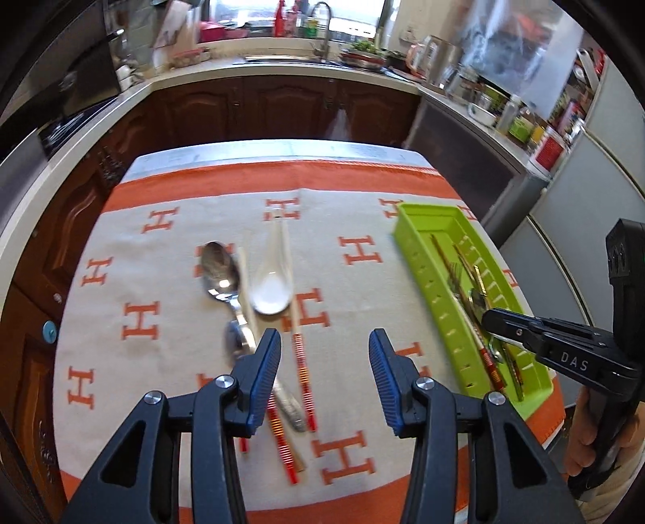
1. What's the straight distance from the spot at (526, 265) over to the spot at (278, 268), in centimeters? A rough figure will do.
I'd say 69 cm.
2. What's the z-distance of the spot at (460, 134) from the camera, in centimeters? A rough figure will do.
67 cm from the camera.
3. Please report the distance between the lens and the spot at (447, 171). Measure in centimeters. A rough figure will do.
79 cm from the camera.
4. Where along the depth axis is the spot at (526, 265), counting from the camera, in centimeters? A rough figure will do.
53 cm from the camera.
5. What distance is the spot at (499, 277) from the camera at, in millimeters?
Approximately 265 mm.
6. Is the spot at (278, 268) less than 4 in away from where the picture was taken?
Nope.
